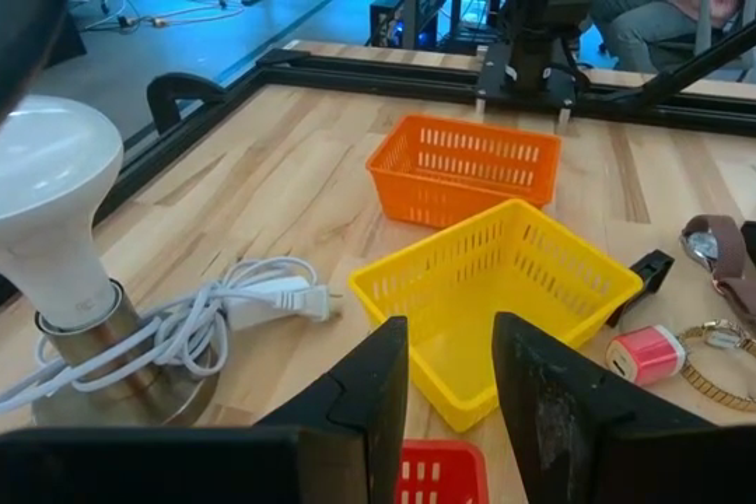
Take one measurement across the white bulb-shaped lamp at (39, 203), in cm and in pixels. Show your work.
Physical size ~ 9.5 cm
Opposite edges: (35, 307), (45, 97)
Size in the image = sqrt((45 - 35)**2 + (307 - 97)**2) = 210 px
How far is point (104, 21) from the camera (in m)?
3.545
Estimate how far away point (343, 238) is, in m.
0.395
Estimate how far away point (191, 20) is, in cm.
365.7
